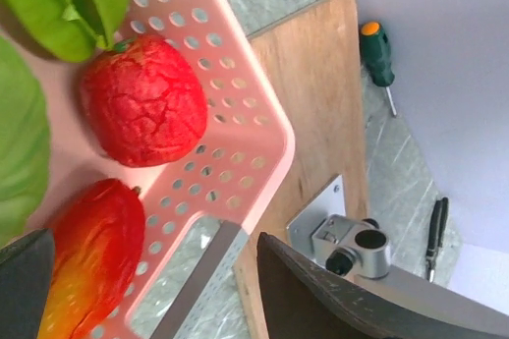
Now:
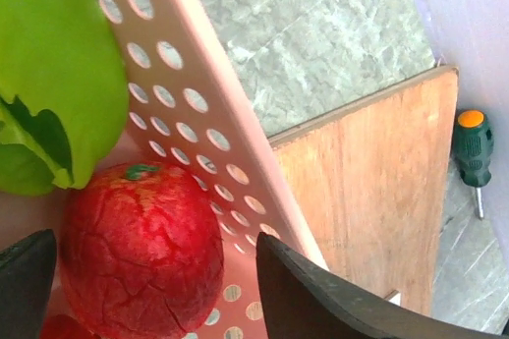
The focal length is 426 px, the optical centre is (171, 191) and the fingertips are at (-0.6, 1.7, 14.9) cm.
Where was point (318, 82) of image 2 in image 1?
[253, 4]
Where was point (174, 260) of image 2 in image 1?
[174, 88]
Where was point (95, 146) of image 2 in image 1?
[114, 20]
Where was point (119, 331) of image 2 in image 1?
[160, 152]
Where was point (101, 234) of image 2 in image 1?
[122, 92]
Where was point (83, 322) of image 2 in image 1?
[128, 163]
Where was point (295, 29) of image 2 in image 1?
out of view
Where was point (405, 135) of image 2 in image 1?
[323, 42]
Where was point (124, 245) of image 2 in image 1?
[141, 91]
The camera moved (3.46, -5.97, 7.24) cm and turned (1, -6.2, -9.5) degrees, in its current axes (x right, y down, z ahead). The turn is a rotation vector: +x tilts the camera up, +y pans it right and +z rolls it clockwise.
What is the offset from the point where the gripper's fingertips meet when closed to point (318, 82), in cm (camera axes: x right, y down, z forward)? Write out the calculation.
Same point in image 1: (253, 4)
Lens distortion: small
Without the rotation = (253, 4) rotated by (-1, 6.2, 9.5) degrees = (331, 27)
Disparity in y = 27 - 82 = -55 px
Pixels from centre = 27 - 191 = -164 px
Depth = (focal length * move down - pixels from centre * move ahead) / disparity = (426 * (-5.97) - (-164) * 7.24) / (-55) = (-2543.22 - (-1187.36)) / (-55) = -1355.86 / (-55) = 24.7 cm
Right of the camera = (x - centre x) * depth / focal length = (318 - 171) * 24.7 / 426 = 8.5 cm
Down from the camera = (y - centre y) * depth / focal length = (82 - 191) * 24.7 / 426 = -6.3 cm
Offset = (right, down, depth) - fingertips = (8.5, -6.3, 24.7) - (-0.6, 1.7, 14.9) = (9.1, -8.0, 9.8) cm
Between the fingers? no
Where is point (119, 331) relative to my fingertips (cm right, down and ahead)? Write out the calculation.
Same point in image 1: (160, 152)
Lens distortion: small
Without the rotation = (160, 152) rotated by (-1, 6.2, 9.5) degrees = (212, 162)
Disparity in y = 162 - 331 = -169 px
Pixels from centre = 162 - 191 = -29 px
Depth = (focal length * move down - pixels from centre * move ahead) / disparity = (426 * (-5.97) - (-29) * 7.24) / (-169) = (-2543.22 - (-209.96)) / (-169) = -2333.26 / (-169) = 13.8 cm
Right of the camera = (x - centre x) * depth / focal length = (119 - 171) * 13.8 / 426 = -1.7 cm
Down from the camera = (y - centre y) * depth / focal length = (331 - 191) * 13.8 / 426 = 4.5 cm
Offset = (right, down, depth) - fingertips = (-1.7, 4.5, 13.8) - (-0.6, 1.7, 14.9) = (-1.1, 2.8, -1.1) cm
Between the fingers? maybe
